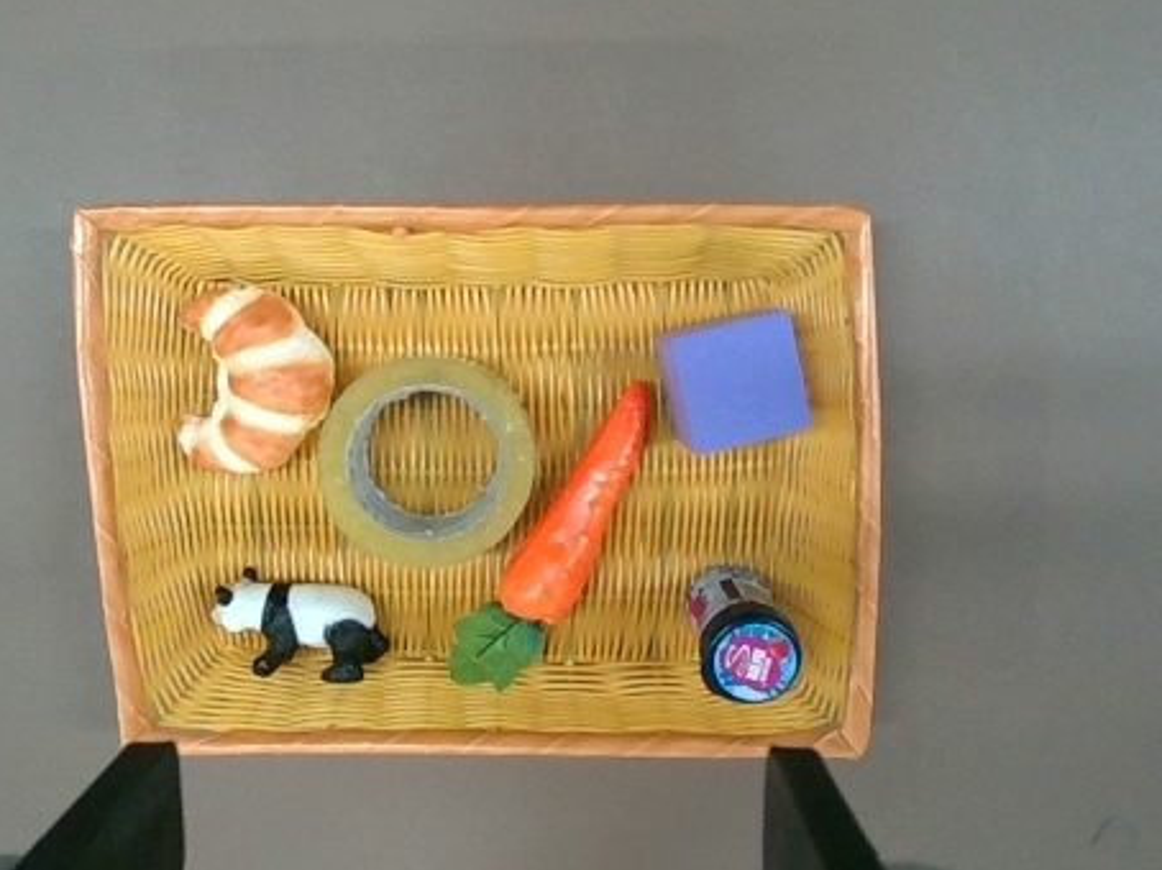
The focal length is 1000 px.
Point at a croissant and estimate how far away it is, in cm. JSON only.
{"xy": [275, 367], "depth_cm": 50.4}
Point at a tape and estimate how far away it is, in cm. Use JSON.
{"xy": [405, 536], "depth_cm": 51.6}
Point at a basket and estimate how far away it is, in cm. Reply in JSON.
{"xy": [554, 298], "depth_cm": 54.8}
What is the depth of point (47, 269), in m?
0.550
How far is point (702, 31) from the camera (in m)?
0.533
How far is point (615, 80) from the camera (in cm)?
53.7
